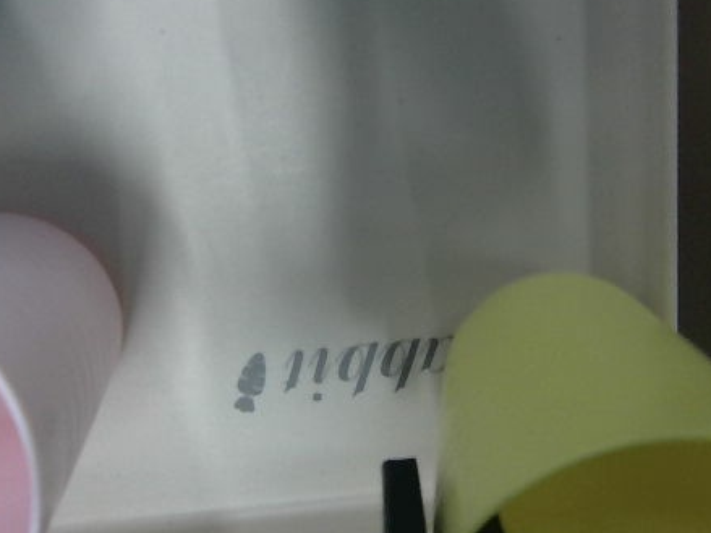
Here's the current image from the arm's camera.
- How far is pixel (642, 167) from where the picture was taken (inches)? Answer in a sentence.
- The camera sees pixel (642, 167) at a depth of 7.6 inches.
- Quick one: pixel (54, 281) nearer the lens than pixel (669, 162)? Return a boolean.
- True
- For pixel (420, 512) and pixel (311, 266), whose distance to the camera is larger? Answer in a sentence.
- Comparing pixel (311, 266) and pixel (420, 512), the more distant object is pixel (311, 266).
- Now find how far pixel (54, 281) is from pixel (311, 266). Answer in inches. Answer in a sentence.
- The vector from pixel (311, 266) to pixel (54, 281) has a length of 2.5 inches.
